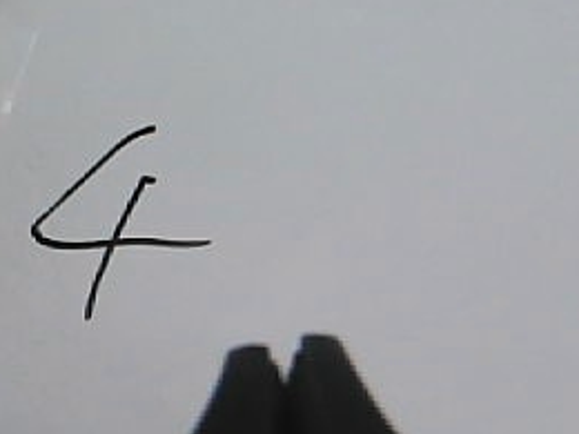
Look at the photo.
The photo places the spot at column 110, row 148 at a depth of 44.3 cm.
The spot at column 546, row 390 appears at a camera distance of 31.9 cm.
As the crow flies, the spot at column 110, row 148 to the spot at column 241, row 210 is 7.6 cm.
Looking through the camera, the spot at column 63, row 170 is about 45.2 cm away.
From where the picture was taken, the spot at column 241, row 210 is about 39.8 cm away.
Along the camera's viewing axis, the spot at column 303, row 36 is 41.3 cm out.
